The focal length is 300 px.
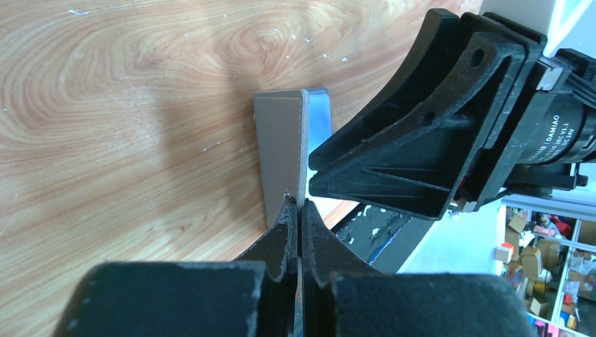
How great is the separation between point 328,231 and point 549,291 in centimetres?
503.7

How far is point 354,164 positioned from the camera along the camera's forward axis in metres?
0.17

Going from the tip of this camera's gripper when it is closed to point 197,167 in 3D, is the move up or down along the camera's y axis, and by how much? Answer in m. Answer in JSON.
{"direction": "up", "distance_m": 0.020}

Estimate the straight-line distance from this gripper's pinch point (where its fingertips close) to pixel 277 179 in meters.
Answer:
0.05

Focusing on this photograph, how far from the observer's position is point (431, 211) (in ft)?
0.59

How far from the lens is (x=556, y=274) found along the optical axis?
391.8cm

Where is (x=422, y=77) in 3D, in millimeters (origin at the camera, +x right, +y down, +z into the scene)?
(69, -55, 176)

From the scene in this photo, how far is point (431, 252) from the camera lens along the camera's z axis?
45.4 cm

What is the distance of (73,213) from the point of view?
141mm

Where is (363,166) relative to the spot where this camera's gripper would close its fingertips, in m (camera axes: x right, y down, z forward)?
(0.035, -0.020, 0.022)

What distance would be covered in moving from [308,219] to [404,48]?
0.28 meters

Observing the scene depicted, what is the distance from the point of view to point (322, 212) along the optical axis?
268 mm

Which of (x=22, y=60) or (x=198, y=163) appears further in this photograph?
(x=198, y=163)

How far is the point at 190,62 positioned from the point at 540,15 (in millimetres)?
170

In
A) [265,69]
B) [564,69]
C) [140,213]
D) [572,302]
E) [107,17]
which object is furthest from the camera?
[572,302]

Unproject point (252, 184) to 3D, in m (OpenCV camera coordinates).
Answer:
(-0.035, 0.009, 0.211)

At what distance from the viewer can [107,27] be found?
0.462 ft

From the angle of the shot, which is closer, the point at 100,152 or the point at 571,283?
the point at 100,152

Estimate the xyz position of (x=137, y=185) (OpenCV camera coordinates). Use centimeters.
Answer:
(-8.8, 0.8, 15.9)

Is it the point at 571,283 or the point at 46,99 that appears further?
the point at 571,283

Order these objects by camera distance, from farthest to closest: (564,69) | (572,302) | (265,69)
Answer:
1. (572,302)
2. (265,69)
3. (564,69)

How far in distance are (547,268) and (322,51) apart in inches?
204.86

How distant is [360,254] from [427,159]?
184 millimetres

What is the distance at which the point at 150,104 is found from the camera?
15.8 cm

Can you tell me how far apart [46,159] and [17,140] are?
1.2 centimetres

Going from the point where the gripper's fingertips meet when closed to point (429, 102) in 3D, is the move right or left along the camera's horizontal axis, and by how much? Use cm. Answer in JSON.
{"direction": "right", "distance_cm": 6.3}

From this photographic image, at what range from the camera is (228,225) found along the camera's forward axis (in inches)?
7.95
